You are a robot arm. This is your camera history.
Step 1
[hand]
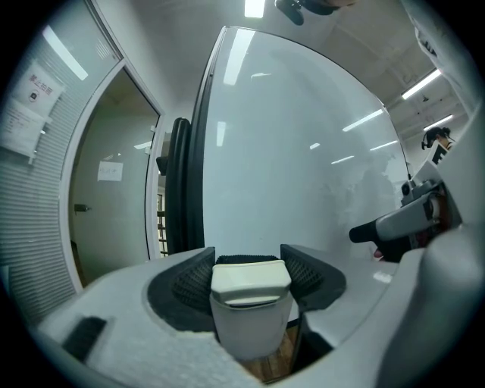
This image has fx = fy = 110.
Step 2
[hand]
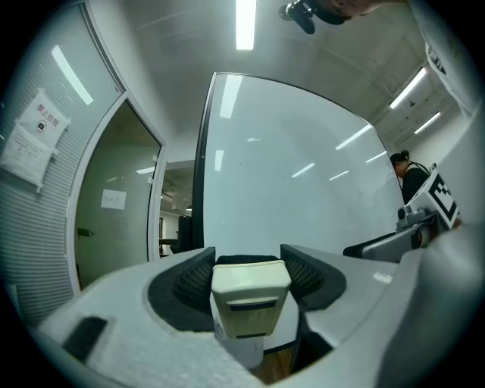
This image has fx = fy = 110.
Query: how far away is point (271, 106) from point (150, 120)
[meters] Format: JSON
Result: {"estimate_m": 1.629}
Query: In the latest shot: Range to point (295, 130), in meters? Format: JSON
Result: {"estimate_m": 0.287}
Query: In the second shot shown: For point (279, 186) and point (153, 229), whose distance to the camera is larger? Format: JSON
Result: {"estimate": "point (153, 229)"}
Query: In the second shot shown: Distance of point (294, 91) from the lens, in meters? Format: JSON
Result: {"estimate_m": 0.377}
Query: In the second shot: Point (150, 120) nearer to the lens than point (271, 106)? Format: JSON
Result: {"estimate": false}
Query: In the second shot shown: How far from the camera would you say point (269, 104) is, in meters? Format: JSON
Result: {"estimate_m": 0.307}
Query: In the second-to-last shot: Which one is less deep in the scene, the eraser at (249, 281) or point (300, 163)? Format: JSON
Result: {"estimate": "eraser at (249, 281)"}
